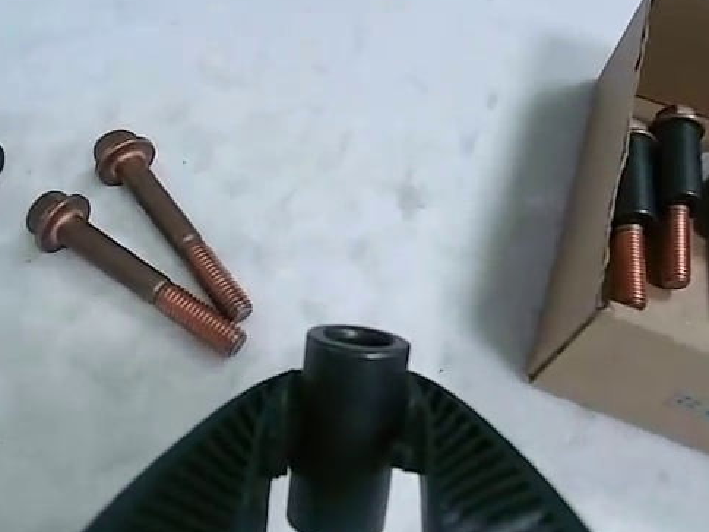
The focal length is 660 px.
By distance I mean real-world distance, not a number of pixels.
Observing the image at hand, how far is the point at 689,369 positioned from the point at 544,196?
9.7 centimetres

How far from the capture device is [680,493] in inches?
7.03

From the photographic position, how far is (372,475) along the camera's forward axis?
119 millimetres

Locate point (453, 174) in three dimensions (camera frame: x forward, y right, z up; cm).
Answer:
(23.9, 3.6, 3.3)

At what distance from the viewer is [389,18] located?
28.0cm

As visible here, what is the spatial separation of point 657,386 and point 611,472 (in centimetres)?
3.3

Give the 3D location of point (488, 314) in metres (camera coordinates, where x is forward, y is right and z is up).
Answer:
(0.209, 0.043, -0.016)

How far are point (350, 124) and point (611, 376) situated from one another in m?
0.131

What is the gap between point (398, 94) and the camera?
0.846 ft

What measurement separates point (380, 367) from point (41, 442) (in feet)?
0.382

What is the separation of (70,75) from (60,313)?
99mm

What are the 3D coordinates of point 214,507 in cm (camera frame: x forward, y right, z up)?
(9.2, -1.9, -3.4)

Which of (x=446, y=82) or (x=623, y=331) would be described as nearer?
(x=623, y=331)

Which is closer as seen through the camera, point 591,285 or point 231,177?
point 591,285

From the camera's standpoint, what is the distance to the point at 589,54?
10.87 inches

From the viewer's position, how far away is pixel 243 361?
0.196 m

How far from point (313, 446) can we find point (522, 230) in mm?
135

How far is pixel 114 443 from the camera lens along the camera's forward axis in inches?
7.21

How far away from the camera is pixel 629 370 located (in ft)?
0.539

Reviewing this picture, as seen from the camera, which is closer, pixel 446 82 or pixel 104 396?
pixel 104 396

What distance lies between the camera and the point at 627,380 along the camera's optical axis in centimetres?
16.8
